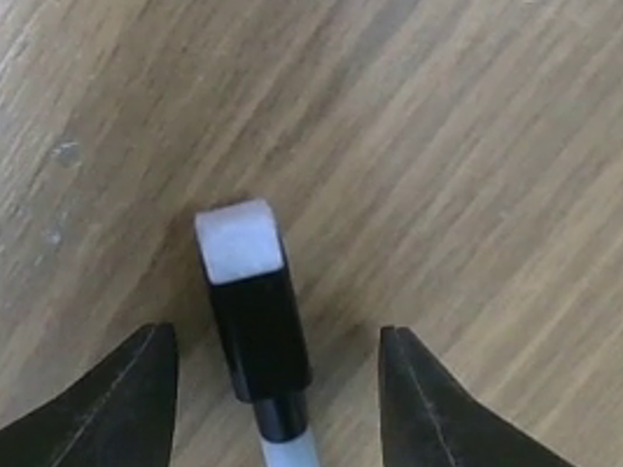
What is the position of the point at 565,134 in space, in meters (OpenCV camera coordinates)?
(0.042, -0.016, 0.149)

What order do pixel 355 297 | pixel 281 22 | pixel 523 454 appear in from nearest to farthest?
pixel 523 454 < pixel 281 22 < pixel 355 297

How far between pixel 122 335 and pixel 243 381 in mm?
22

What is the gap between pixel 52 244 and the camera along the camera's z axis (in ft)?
0.465

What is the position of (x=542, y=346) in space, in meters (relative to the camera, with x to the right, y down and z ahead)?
(0.042, 0.021, 0.167)

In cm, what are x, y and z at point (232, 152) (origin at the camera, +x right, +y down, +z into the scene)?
(-1.2, -1.2, 14.1)

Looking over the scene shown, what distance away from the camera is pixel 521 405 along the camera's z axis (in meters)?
0.171

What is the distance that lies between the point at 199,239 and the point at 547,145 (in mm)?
59

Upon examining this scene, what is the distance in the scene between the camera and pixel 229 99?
0.137 meters

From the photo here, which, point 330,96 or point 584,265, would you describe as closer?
point 330,96

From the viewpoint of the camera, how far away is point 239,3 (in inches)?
5.17

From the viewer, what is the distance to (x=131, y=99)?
5.29 inches

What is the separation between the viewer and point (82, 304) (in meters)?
0.147

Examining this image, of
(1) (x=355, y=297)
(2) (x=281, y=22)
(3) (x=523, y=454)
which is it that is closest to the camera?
(3) (x=523, y=454)

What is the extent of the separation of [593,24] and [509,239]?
38 millimetres

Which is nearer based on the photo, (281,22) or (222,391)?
(281,22)

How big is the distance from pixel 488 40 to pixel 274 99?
34mm

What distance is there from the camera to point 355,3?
0.134m

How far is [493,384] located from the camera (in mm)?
168

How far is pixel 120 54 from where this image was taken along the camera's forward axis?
0.431 ft

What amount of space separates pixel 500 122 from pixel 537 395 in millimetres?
56

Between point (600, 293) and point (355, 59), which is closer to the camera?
point (355, 59)
